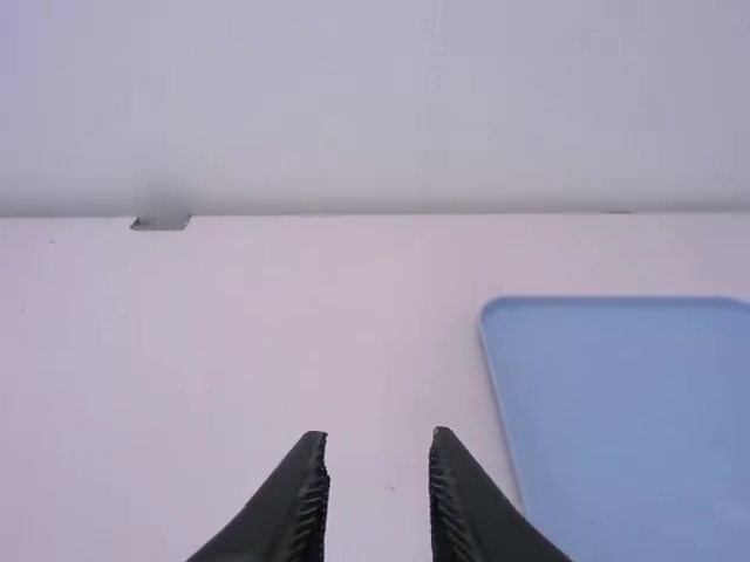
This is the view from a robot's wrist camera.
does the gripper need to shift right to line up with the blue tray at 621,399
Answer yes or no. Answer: yes
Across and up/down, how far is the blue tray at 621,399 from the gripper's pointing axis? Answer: 19.0 cm to the right, then 16.3 cm down
